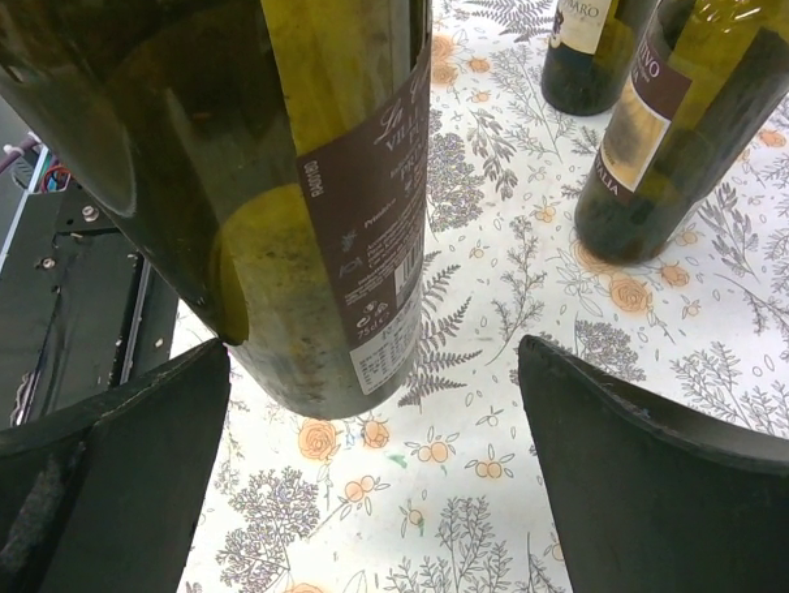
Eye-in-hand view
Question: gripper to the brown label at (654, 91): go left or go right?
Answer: Right

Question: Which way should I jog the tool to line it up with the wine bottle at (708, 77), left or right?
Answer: Right

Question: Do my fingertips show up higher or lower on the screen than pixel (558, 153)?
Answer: Lower

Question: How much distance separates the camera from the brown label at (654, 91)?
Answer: About 26.4 centimeters

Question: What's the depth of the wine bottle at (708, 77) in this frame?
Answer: About 24.3 centimeters

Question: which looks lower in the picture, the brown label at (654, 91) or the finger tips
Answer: The finger tips

